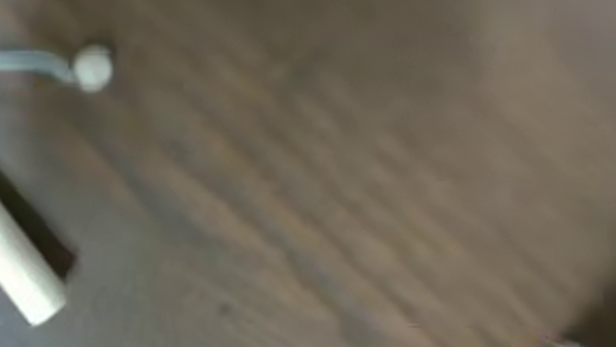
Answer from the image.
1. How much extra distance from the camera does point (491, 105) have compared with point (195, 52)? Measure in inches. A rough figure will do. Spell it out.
Two inches.
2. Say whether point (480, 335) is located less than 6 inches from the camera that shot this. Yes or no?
No.
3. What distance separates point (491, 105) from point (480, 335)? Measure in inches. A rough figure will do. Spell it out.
Four inches.
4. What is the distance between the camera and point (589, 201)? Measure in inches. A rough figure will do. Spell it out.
Twelve inches.
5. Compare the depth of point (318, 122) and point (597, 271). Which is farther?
Point (597, 271).
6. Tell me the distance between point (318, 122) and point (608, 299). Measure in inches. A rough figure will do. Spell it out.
Six inches.
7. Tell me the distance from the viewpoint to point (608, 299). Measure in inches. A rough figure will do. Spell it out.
Twelve inches.
